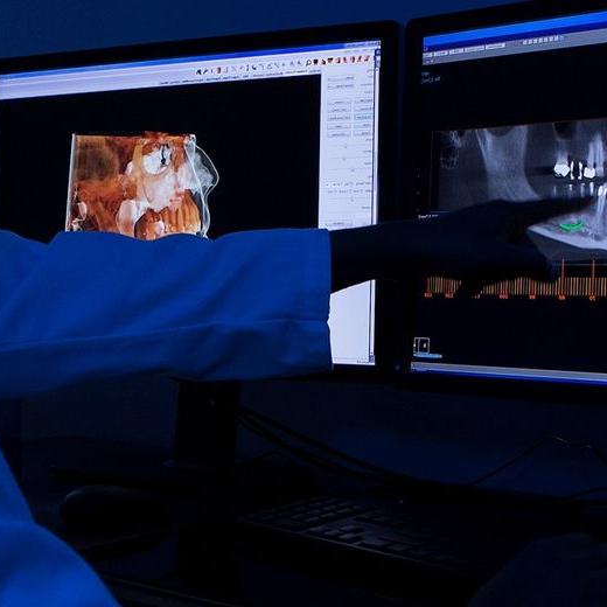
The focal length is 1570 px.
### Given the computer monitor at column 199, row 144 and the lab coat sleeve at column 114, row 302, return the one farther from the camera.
the computer monitor

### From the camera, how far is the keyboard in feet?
roughly 4.7ft

